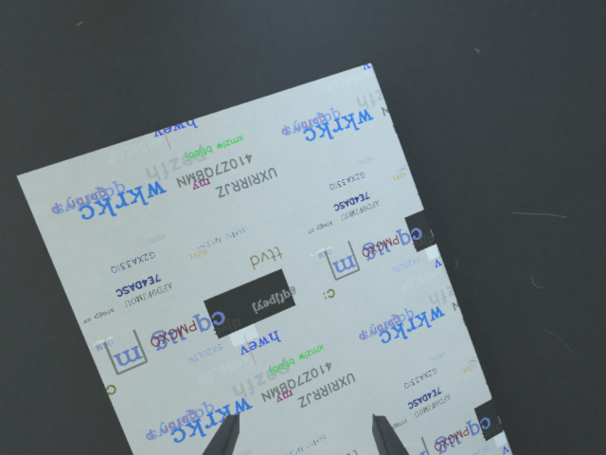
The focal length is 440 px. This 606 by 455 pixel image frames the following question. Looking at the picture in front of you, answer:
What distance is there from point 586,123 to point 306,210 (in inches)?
7.49

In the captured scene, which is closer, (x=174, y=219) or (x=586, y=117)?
(x=174, y=219)

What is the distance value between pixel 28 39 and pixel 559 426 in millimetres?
347

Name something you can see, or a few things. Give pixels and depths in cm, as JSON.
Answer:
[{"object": "book", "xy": [267, 282], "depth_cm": 20.2}]

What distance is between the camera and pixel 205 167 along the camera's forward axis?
19.7 cm

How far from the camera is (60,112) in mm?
204

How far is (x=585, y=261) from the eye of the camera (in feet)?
0.876

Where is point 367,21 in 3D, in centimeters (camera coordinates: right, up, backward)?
(3.5, 11.1, -23.9)

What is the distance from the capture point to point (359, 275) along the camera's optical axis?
0.212 metres

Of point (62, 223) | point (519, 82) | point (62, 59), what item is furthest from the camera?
point (519, 82)

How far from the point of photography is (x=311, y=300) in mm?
206

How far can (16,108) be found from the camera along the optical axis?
20.0 cm

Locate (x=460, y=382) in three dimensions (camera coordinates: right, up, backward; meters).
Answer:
(0.079, -0.078, -0.223)

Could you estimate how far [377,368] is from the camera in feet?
0.698

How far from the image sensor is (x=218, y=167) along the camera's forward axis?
19.8 cm

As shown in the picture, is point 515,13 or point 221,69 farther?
point 515,13

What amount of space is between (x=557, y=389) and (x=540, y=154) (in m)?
0.138

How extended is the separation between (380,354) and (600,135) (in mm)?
196
